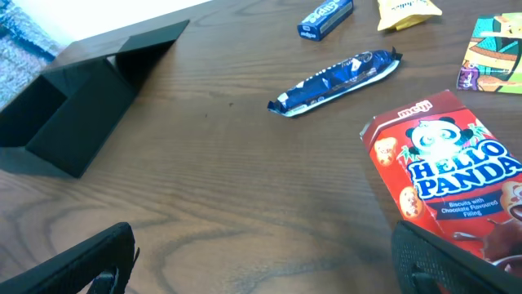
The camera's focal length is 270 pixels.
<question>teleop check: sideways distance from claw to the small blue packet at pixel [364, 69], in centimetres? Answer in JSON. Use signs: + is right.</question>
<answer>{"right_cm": 10.9}</answer>
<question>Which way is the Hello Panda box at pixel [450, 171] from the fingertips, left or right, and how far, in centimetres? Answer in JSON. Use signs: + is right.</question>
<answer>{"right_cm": 12.0}</answer>
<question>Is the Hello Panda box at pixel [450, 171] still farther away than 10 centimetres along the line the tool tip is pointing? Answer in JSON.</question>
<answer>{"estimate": false}</answer>
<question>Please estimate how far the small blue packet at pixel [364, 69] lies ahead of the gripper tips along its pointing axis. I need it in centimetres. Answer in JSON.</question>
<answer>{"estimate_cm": 21.2}</answer>
